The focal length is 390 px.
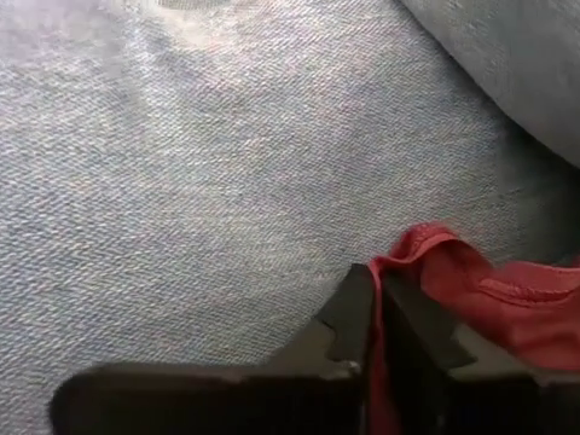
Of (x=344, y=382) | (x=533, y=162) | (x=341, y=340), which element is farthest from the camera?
(x=533, y=162)

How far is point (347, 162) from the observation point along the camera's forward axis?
12.1 centimetres

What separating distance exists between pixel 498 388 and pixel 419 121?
0.105 metres

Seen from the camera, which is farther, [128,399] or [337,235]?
[337,235]

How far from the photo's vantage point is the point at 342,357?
60 mm

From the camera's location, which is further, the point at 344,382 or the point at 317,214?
the point at 317,214

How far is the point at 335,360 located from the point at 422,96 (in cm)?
10.4

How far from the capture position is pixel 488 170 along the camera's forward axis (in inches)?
5.12

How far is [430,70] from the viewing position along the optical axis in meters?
0.135

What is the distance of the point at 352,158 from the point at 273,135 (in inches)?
0.99

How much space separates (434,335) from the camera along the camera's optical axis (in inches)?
2.59

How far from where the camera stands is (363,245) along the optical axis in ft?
0.383

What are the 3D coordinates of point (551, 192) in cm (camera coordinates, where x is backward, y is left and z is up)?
(-13.2, -9.5, 0.9)

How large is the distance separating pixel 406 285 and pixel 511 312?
32 mm

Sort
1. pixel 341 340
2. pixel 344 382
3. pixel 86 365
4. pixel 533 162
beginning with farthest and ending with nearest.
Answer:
pixel 533 162 > pixel 86 365 > pixel 341 340 > pixel 344 382

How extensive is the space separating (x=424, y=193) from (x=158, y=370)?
10.6 centimetres

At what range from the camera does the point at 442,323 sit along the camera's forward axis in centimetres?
7.0

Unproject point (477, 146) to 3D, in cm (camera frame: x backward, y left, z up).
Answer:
(-13.1, -6.6, 2.5)

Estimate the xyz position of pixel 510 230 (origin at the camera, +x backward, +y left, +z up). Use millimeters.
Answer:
(-127, -76, -4)

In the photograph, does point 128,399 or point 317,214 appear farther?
point 317,214

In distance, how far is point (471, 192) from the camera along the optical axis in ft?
0.417

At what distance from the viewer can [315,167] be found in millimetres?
119

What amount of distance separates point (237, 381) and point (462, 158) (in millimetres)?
119
